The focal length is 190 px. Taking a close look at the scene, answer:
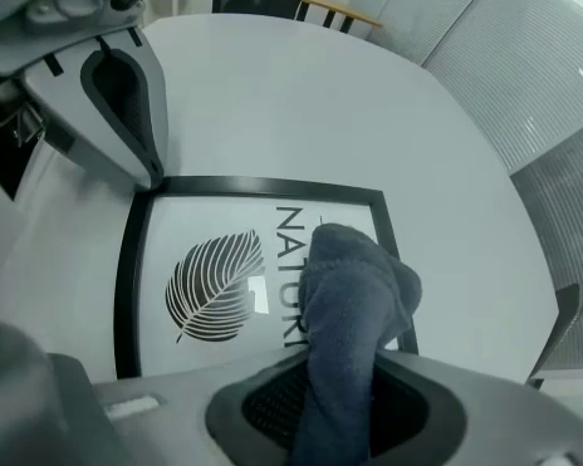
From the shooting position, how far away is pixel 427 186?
7.69 inches

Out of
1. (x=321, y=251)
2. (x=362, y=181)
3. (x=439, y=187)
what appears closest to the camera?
(x=321, y=251)

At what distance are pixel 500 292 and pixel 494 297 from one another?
2.6 centimetres

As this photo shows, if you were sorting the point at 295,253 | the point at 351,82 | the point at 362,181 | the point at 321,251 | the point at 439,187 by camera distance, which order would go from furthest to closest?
the point at 351,82, the point at 439,187, the point at 362,181, the point at 295,253, the point at 321,251

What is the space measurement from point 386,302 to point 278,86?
27.1 centimetres

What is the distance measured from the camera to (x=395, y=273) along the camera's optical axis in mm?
102

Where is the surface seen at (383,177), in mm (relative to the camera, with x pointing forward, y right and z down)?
(184, 95, -61)

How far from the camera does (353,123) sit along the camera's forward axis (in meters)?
0.213

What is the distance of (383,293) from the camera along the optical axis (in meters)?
0.085

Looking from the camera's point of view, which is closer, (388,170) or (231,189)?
(231,189)

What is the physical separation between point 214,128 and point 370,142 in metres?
0.168

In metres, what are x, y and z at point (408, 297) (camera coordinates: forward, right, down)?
(0.101, 0.073, 0.040)

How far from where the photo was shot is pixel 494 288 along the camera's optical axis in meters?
0.155

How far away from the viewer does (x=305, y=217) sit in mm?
145

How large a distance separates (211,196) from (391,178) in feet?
0.571

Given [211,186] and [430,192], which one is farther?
[430,192]

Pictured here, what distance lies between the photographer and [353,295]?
78mm

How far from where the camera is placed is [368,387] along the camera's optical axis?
0.063 m

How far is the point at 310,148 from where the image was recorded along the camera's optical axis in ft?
0.590

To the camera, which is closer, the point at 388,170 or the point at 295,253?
the point at 295,253

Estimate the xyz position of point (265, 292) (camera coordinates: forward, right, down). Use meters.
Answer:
(0.121, -0.017, 0.038)

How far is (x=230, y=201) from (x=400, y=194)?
16.3 cm
